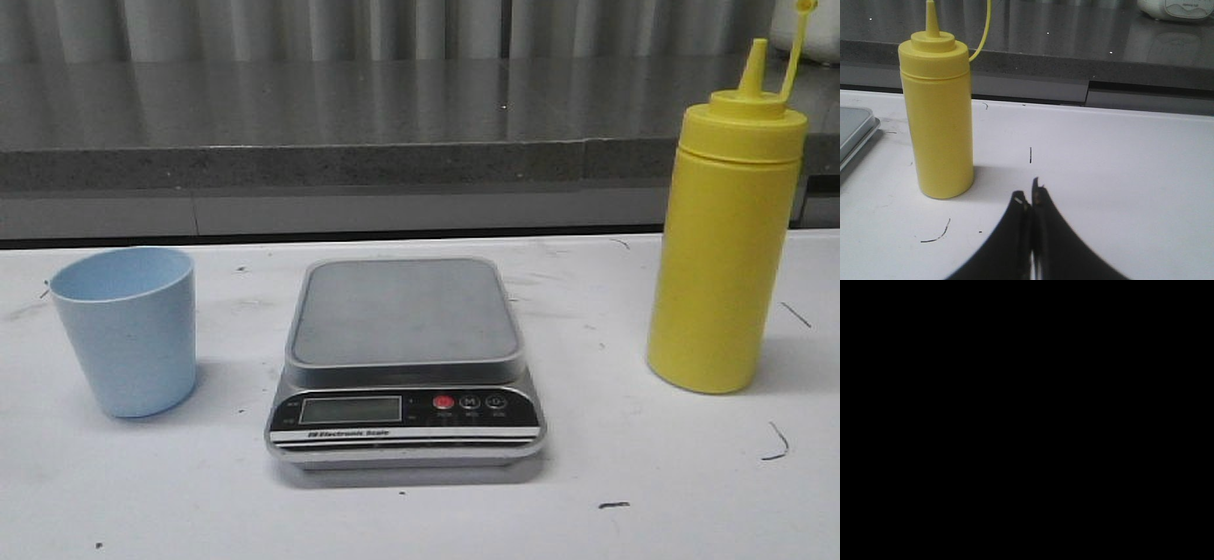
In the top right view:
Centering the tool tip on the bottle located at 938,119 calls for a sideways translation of 8.5 cm left.
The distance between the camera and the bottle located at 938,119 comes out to 26.7 cm.
